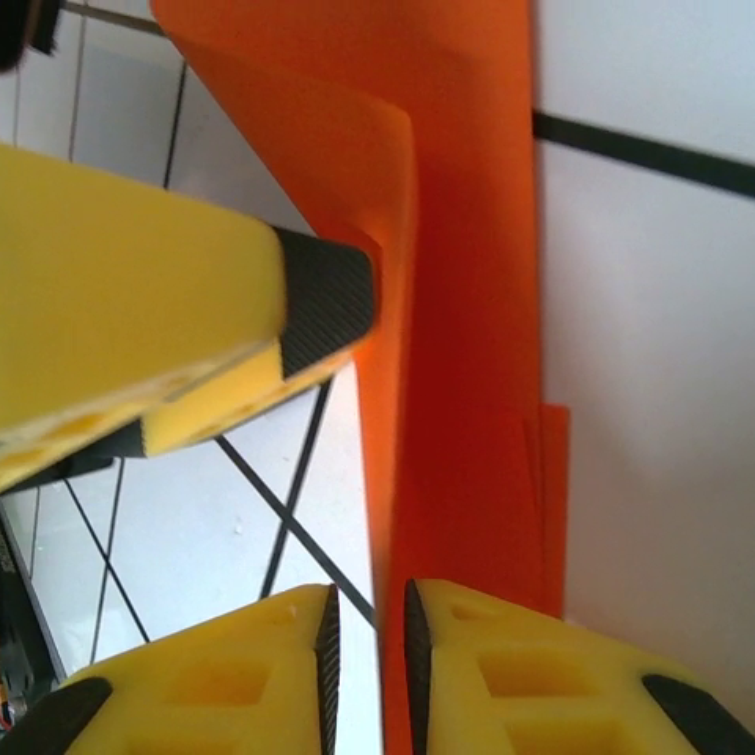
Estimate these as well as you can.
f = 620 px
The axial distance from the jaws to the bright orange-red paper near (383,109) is 6 centimeters.
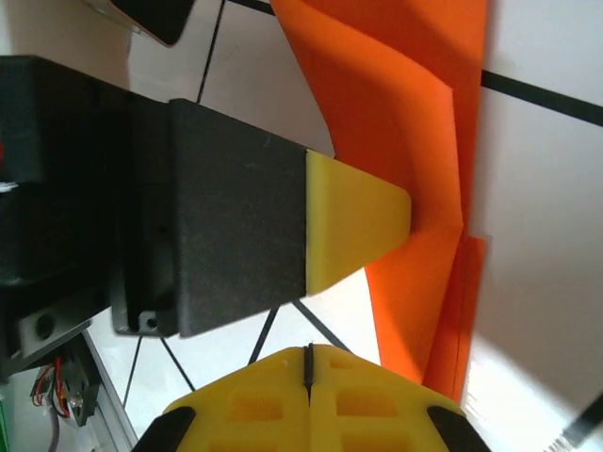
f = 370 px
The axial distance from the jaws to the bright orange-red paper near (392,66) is 6 centimeters.
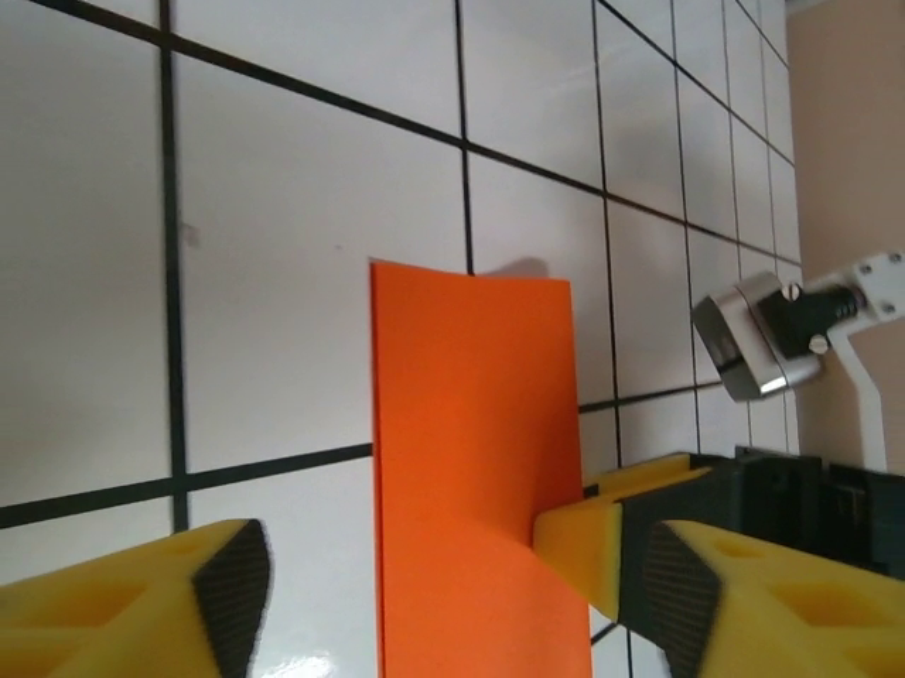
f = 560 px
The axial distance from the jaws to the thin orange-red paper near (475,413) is 9 centimeters.
